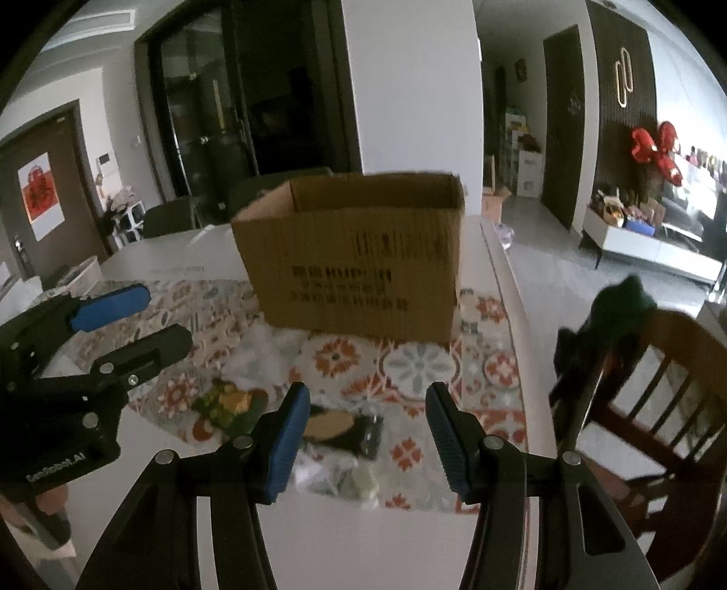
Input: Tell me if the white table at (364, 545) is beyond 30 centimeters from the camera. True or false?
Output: false
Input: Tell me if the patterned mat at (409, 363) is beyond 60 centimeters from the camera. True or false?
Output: false
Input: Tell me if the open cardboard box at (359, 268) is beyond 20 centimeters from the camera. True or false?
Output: true
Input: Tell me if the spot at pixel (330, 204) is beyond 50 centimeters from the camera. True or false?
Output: false
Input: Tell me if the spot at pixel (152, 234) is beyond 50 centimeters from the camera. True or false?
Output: true
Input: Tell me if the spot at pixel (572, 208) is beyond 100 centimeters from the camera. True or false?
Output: true
